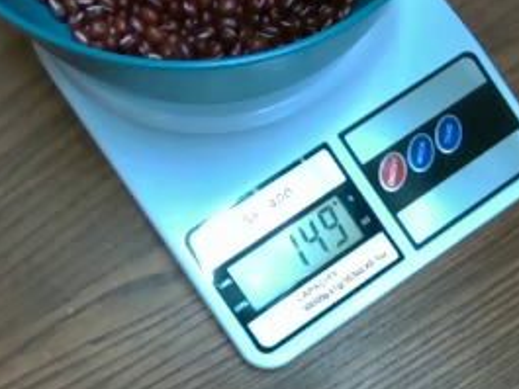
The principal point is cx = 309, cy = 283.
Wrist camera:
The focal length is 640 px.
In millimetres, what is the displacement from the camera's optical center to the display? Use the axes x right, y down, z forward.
(2, -16, 248)

